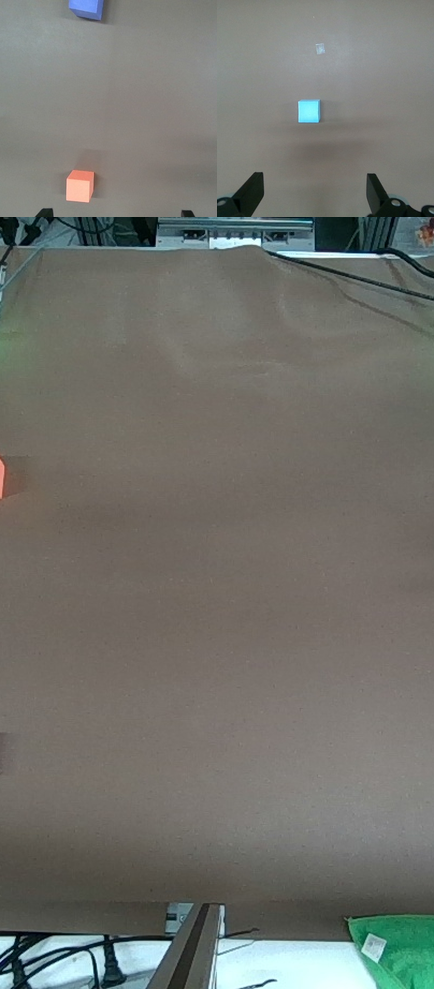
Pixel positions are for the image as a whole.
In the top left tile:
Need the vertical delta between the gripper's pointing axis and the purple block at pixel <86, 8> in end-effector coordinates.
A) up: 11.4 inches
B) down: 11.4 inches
A

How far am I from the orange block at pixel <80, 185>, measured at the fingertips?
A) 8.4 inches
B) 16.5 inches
B

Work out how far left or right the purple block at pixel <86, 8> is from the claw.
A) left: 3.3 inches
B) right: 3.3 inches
A

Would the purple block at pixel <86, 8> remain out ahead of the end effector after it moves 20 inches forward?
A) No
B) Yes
A

